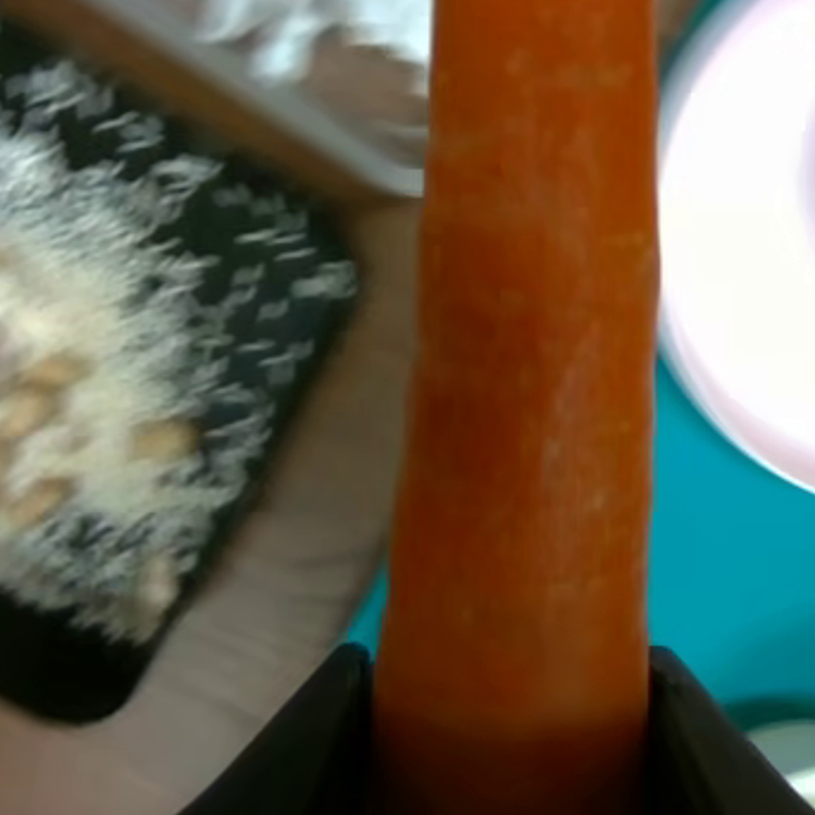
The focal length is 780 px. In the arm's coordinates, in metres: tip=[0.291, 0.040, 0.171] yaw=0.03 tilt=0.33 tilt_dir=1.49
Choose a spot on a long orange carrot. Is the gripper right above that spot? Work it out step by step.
Long orange carrot: at (513, 649)
Going straight down, the gripper lands at: (495, 683)
Error right in the image ≈ 0.001 m
Error up in the image ≈ 0.014 m
Image right, in the arm's axes = (cos(yaw), sin(yaw)) = (cos(0.03), sin(0.03)) = (1.000, 0.030)
Image up, in the arm's axes = (-sin(yaw), cos(yaw)) = (-0.030, 1.000)
Move = error right · image right + error up · image up = 0.001 · (1.000, 0.030) + 0.014 · (-0.030, 1.000) = (0.001, 0.014) m
Target = tip + move = (0.291, 0.040) + (0.001, 0.014) = (0.292, 0.054) m
Distance to move = √(0.001² + 0.014²) = 0.014 m
Lined up (within 0.02 m)? 0.014 < 0.02, so yes
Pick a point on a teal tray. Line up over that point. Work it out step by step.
Teal tray: at (794, 577)
Going straight down, the gripper lands at: (495, 683)
Error right in the image ≈ 0.113 m
Error up in the image ≈ -0.048 m, after correcting for the viewing angle (in raw pixels, the point is above the landing spot)
Image right, in the arm's axes = (cos(yaw), sin(yaw)) = (cos(0.03), sin(0.03)) = (1.000, 0.030)
Image up, in the arm's axes = (-sin(yaw), cos(yaw)) = (-0.030, 1.000)
Move = error right · image right + error up · image up = 0.113 · (1.000, 0.030) + (-0.048) · (-0.030, 1.000) = (0.114, -0.045) m
Target = tip + move = (0.291, 0.040) + (0.114, -0.045) = (0.405, -0.005) m
Distance to move = √(0.114² + (-0.045)²) = 0.123 m
Lined up before moving (within 0.02 m)? 0.123 ≥ 0.02, so no
